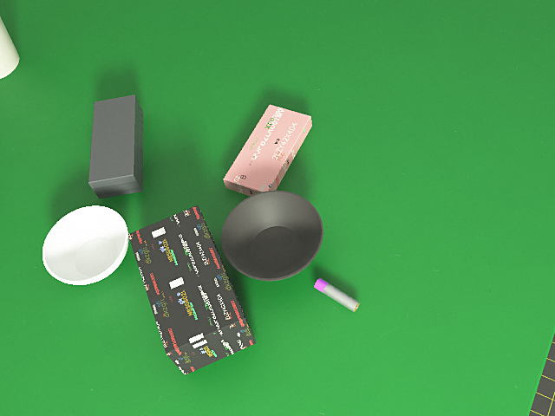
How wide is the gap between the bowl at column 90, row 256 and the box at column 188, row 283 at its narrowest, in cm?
1.2

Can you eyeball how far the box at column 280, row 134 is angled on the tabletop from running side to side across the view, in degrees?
64

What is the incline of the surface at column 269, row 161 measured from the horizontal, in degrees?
0

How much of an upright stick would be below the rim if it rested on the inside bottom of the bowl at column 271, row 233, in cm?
3.1

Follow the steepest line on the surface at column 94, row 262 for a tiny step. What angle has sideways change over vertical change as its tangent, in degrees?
90

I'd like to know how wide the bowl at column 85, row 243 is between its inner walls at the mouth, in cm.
8.2

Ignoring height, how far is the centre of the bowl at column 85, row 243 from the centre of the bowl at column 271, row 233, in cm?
18.6

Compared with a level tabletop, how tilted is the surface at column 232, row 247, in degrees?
56

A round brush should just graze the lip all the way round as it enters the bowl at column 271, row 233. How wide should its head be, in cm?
9.3

